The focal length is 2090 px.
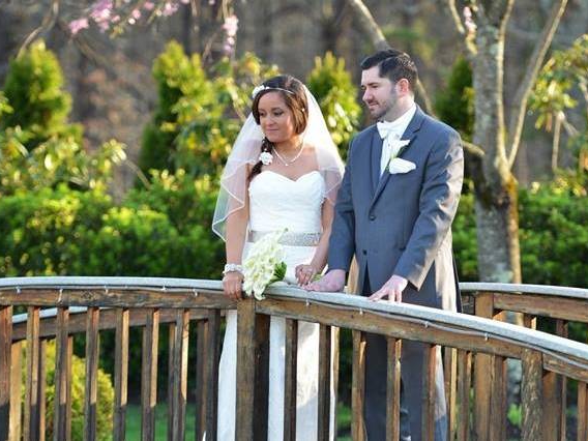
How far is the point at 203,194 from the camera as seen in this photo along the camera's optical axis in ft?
50.1

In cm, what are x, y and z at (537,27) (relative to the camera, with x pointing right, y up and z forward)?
(428, 339, 3667)

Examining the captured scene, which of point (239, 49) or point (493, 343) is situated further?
point (239, 49)

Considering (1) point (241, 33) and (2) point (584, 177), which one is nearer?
(2) point (584, 177)

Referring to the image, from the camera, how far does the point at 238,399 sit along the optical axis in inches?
304

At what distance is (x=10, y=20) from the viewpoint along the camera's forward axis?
126 feet

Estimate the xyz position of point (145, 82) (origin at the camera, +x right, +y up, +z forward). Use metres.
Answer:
(-2.98, 2.77, 42.01)

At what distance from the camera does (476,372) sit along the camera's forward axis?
24.5 feet

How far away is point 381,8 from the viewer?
41.9 m

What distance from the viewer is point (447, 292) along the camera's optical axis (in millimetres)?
7635

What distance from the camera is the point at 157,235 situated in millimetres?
14652

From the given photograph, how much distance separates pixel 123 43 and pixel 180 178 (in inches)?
1029

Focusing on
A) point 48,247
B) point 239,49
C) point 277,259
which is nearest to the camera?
point 277,259

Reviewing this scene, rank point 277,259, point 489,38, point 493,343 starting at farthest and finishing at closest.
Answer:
point 489,38, point 277,259, point 493,343

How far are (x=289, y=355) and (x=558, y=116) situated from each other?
7823 millimetres

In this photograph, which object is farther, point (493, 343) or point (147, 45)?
point (147, 45)

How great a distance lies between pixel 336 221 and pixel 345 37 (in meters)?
32.2

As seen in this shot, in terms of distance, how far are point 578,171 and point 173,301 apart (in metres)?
8.44

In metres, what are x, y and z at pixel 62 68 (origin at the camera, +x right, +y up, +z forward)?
(-4.35, 2.85, 39.34)

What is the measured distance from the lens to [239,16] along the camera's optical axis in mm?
41316

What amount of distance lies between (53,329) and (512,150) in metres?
4.97

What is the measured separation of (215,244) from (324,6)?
81.6 ft

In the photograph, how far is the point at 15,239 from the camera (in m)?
15.0
